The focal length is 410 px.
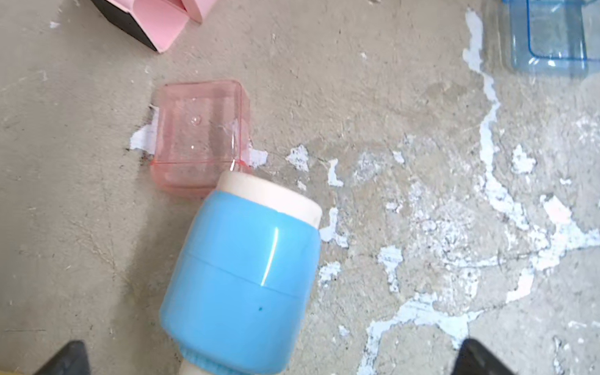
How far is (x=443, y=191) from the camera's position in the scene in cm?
24.3

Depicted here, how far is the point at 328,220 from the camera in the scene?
0.24 m

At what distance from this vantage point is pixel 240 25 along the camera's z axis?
0.27m

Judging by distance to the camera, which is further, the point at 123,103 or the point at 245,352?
the point at 123,103

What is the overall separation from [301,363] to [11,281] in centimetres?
17.9

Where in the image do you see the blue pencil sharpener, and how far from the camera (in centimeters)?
(239, 286), 15.6 centimeters

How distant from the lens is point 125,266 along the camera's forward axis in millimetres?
244

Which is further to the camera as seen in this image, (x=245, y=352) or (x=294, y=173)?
(x=294, y=173)

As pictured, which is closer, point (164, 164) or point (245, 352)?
point (245, 352)

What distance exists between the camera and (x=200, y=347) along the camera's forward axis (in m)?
0.15

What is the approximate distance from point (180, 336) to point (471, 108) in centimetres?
19.9

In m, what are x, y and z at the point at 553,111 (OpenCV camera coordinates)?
(0.148, -0.043, 0.248)

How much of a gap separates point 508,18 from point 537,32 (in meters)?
0.02

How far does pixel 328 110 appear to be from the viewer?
25.4 centimetres

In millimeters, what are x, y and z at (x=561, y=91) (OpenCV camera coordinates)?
(155, -55, 249)

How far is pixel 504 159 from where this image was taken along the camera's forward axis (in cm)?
24.5

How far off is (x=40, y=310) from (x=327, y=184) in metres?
0.18

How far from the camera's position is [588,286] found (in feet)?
0.77

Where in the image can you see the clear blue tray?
(566, 21)
